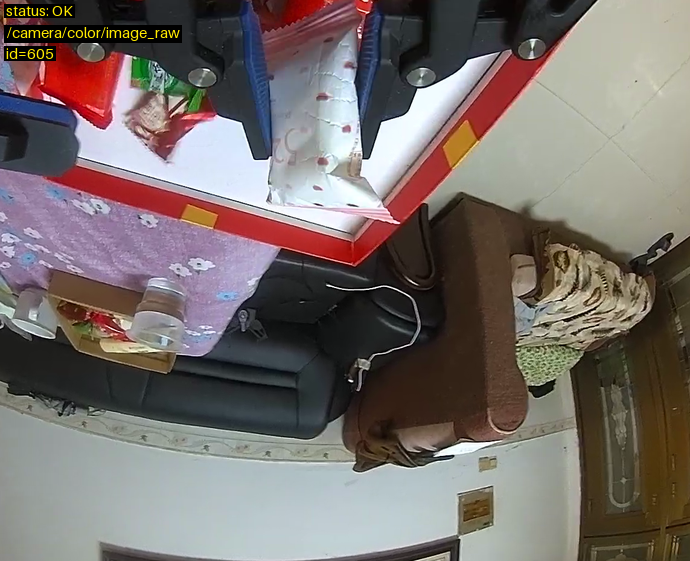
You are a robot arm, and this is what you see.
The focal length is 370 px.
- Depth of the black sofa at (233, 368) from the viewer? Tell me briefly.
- Maybe 1.45 m.
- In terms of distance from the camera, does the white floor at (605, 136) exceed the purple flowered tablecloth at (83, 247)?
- Yes.
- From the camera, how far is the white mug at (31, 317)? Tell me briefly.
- 0.41 m or so.
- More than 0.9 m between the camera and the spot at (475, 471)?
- Yes.
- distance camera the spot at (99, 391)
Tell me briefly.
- Around 1.25 m.
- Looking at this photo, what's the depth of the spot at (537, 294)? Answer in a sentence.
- It's roughly 1.36 m from the lens.
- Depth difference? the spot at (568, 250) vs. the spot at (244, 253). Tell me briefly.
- By about 1.11 m.
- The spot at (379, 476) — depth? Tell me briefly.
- Roughly 1.82 m from the viewpoint.
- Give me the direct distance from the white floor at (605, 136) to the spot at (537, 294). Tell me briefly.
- About 0.69 m, straight-line.
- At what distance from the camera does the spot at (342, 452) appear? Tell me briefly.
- Roughly 1.80 m.
